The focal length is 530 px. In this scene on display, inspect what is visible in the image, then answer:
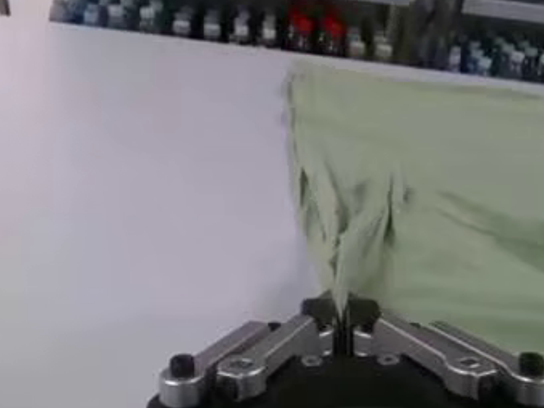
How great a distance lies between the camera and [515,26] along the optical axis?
146.9cm

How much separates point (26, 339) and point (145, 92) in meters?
0.23

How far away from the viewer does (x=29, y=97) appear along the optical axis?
0.36m

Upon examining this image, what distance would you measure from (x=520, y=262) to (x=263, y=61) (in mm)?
290

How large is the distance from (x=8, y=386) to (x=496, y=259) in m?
0.23

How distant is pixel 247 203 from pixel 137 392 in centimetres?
12.5

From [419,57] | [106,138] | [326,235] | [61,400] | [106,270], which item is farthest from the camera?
[419,57]

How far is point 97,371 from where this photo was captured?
7.69 inches

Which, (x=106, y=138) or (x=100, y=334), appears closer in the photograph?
(x=100, y=334)

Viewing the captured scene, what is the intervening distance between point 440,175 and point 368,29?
120.9 centimetres

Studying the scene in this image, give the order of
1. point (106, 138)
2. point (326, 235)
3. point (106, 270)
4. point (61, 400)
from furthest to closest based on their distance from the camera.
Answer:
point (106, 138)
point (326, 235)
point (106, 270)
point (61, 400)

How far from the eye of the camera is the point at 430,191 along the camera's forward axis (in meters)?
0.31

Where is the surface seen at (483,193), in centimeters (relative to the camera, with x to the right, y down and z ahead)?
(12.9, -0.6, 31.2)

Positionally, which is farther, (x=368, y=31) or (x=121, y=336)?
(x=368, y=31)

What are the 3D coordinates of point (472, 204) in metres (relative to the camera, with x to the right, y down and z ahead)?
(0.115, 0.000, 0.297)

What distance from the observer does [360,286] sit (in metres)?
0.26

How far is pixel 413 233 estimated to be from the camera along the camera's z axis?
28.2 cm

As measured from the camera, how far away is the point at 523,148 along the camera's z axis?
37.2cm

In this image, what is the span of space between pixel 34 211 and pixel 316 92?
23.6cm

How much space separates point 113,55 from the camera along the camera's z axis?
0.44 meters

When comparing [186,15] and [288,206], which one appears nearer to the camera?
[288,206]

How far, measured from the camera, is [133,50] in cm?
45.8

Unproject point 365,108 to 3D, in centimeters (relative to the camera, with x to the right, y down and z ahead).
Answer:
(7.3, -7.4, 40.5)
